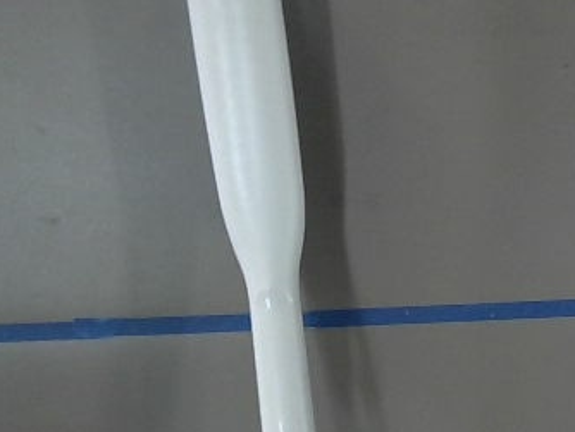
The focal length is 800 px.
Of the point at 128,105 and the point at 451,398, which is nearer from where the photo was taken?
the point at 128,105

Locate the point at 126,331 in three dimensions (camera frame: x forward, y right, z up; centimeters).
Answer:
(42.7, -8.3, -6.0)

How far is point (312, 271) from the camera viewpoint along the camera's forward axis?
41.8cm

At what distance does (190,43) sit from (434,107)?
124 millimetres

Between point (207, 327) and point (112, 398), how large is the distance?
0.06 meters

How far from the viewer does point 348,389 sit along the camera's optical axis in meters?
0.43

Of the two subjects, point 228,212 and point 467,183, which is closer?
point 228,212

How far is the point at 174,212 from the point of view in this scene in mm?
413

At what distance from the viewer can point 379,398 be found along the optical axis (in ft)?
1.41

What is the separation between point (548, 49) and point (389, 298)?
15.2 centimetres

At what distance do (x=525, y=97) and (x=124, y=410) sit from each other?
0.878 feet

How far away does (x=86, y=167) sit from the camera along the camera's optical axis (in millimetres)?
410

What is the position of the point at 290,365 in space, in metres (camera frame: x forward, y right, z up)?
(0.359, 0.001, -0.068)

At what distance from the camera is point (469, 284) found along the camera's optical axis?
41.8 cm

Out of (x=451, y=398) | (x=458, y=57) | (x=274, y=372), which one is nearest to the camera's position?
(x=274, y=372)

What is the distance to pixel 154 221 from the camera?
1.360ft

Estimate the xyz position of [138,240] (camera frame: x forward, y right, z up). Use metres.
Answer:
(0.417, -0.075, -0.012)

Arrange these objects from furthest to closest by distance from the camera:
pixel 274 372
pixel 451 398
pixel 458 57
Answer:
pixel 451 398, pixel 458 57, pixel 274 372

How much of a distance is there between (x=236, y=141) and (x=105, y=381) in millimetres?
162

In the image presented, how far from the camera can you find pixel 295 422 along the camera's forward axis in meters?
0.36

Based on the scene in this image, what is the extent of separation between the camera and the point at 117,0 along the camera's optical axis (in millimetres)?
393

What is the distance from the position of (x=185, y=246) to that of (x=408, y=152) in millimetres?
124
